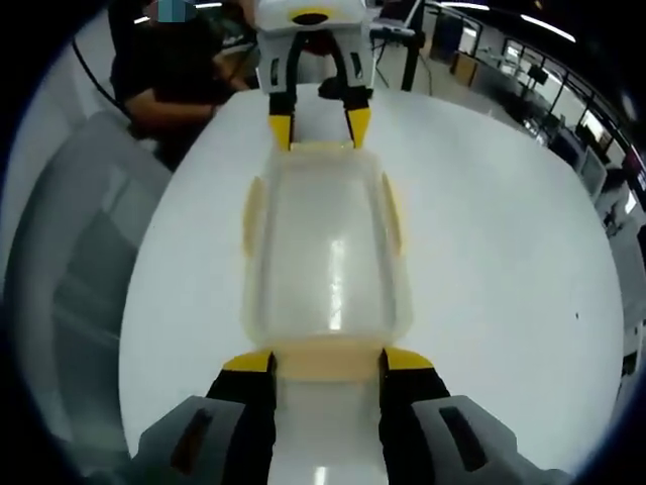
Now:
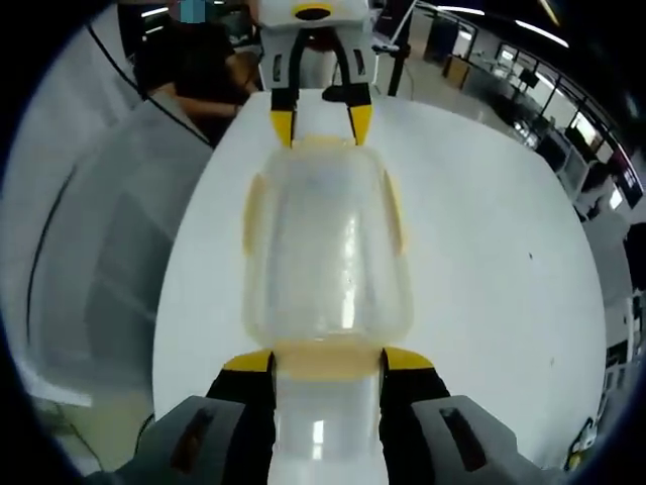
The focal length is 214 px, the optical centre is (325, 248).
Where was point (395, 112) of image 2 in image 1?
[416, 113]
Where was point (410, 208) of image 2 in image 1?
[451, 281]
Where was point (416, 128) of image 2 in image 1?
[446, 136]
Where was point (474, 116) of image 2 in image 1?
[485, 115]
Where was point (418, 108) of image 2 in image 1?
[442, 108]
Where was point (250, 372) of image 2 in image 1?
on the gripper
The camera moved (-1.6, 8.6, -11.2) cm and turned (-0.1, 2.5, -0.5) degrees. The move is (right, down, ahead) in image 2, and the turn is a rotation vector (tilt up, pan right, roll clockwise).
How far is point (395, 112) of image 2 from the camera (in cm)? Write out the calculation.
Match in image 1: (416, 113)
Lens distortion: too large to triangulate
Depth by eye ~ 42.8 cm
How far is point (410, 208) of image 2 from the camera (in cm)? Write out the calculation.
Match in image 1: (451, 281)
Lens distortion: too large to triangulate
Depth by eye ~ 28.1 cm
